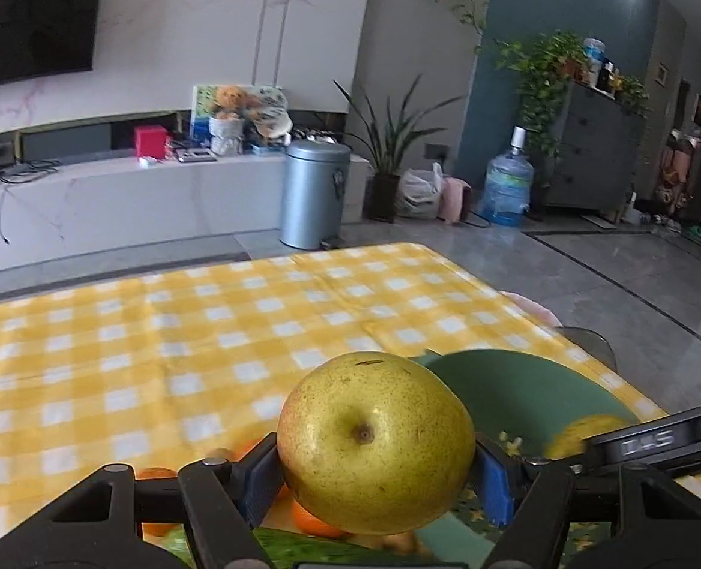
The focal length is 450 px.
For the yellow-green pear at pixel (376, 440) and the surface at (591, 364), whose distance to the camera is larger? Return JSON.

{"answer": "surface at (591, 364)"}

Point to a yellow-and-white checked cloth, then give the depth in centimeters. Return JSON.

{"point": [138, 354], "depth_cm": 39.9}

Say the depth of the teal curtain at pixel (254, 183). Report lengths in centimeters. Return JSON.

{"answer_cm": null}

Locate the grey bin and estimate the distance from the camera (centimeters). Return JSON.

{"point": [315, 195], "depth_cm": 164.6}

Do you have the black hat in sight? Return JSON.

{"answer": false}

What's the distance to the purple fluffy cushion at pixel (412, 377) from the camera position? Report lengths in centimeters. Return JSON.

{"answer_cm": null}

